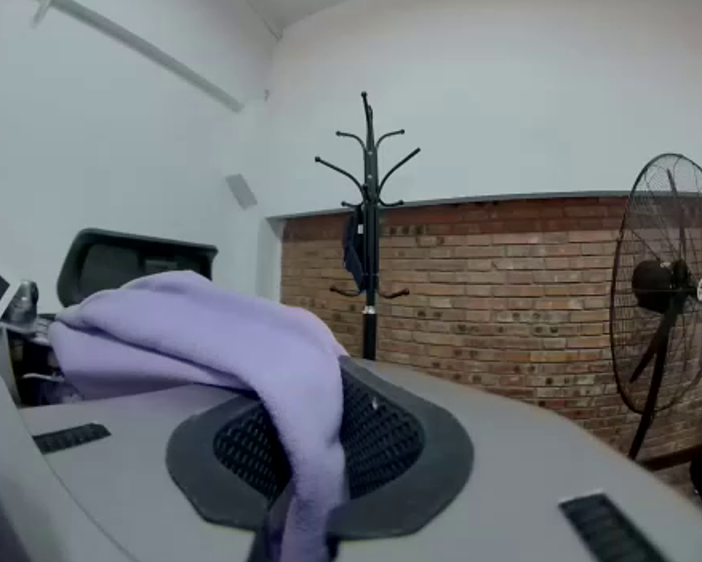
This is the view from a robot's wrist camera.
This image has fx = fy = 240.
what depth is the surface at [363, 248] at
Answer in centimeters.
About 82.1 centimeters

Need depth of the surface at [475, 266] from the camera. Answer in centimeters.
About 106.2 centimeters

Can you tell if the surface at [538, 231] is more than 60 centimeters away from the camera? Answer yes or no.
Yes

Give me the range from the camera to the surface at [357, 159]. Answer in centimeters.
About 111.1 centimeters

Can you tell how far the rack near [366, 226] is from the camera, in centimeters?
About 81.2 centimeters

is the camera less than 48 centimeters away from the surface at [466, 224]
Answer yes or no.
No

